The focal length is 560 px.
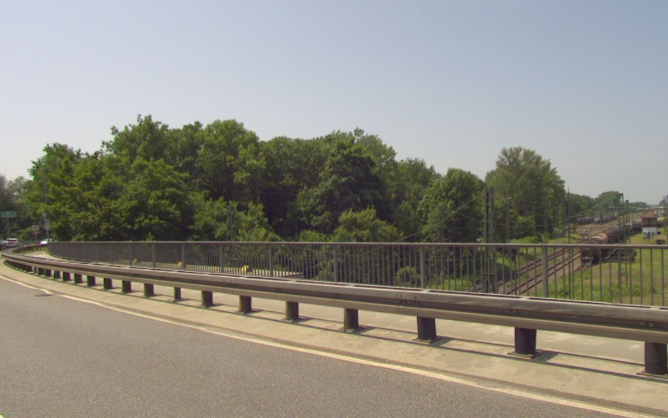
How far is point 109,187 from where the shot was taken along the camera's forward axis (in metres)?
56.9

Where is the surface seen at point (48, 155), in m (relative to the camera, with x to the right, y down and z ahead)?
(-36.20, -6.57, 71.44)

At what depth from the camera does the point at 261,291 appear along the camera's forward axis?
9038mm

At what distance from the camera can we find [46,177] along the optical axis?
63.4 m

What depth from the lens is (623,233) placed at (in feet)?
210

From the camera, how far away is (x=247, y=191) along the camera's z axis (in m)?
74.1

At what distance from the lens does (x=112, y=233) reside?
161 feet

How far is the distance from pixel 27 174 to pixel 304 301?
76.5 meters

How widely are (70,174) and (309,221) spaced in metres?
31.3

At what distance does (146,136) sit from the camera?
75.4m

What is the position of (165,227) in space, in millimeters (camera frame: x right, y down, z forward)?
(-16075, 1744, 53629)

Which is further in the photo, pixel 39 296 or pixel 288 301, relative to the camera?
pixel 39 296

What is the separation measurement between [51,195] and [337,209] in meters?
35.3

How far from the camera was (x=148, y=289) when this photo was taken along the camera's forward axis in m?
12.8

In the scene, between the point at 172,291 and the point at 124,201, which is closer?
the point at 172,291

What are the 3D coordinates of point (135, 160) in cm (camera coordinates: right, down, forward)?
(-2606, -617, 7378)

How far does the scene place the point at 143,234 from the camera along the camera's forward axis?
52.8 metres

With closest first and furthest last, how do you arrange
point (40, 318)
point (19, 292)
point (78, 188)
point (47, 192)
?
point (40, 318)
point (19, 292)
point (78, 188)
point (47, 192)

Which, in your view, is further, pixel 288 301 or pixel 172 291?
pixel 172 291

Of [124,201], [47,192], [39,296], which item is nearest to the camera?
[39,296]

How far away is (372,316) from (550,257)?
2942 mm

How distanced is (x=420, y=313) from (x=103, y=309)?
7831mm

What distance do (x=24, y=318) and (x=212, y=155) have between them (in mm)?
67086
